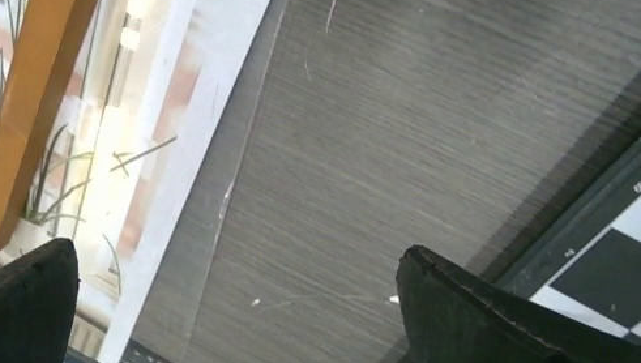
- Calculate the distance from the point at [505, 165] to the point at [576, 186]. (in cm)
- 2.7 cm
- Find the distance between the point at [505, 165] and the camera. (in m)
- 0.234 m
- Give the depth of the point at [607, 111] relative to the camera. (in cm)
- 21.3 cm
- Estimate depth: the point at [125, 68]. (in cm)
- 25.8 cm
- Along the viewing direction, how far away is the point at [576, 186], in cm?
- 23.2 cm
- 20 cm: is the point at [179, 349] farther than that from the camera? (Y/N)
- Y
